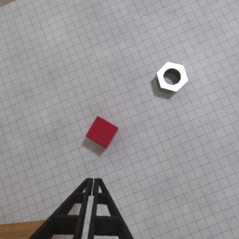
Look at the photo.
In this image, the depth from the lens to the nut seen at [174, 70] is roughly 24 cm.
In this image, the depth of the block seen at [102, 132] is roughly 22 cm.
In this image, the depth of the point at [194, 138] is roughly 24 cm.
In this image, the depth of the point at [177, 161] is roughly 24 cm.
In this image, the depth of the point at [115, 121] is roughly 25 cm.
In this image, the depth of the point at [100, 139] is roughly 22 cm.
